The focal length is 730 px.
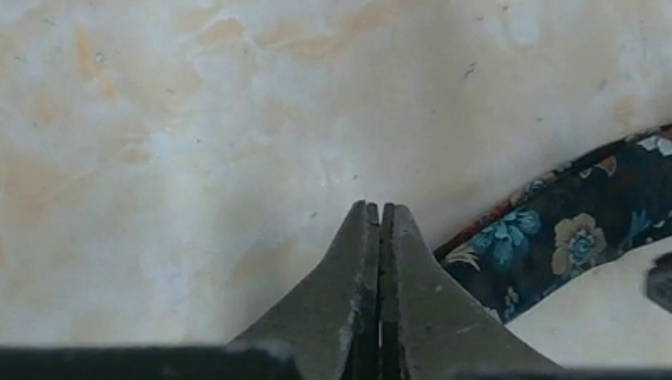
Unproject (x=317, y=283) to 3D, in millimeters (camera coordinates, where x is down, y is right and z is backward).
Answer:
(13, -2, -106)

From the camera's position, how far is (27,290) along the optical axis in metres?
0.197

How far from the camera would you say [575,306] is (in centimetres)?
26.3

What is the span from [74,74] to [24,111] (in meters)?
0.016

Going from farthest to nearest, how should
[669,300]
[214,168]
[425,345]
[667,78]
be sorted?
[667,78] > [669,300] > [214,168] > [425,345]

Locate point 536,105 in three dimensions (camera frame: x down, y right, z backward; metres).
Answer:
(-0.031, 0.074, -0.261)

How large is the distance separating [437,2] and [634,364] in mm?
154

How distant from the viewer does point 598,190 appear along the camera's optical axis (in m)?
0.252

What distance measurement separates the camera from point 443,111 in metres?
0.246

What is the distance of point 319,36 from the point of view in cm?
23.0

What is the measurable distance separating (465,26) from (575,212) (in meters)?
0.075

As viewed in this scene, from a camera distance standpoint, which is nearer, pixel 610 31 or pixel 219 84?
pixel 219 84

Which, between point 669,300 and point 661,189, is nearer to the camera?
point 669,300

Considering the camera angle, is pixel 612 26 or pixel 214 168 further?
pixel 612 26

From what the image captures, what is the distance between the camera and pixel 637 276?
27.5 cm

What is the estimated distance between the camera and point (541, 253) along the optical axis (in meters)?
0.241

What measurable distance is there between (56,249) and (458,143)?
0.426 ft

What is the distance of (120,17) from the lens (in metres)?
0.208

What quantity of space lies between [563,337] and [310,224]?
10.4cm

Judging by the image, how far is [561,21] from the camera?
26.7cm

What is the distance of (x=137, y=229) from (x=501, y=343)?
144 millimetres

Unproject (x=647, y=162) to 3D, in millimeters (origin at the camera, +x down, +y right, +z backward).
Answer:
(-10, 115, -261)

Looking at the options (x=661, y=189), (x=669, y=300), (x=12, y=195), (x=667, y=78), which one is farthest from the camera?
(x=667, y=78)
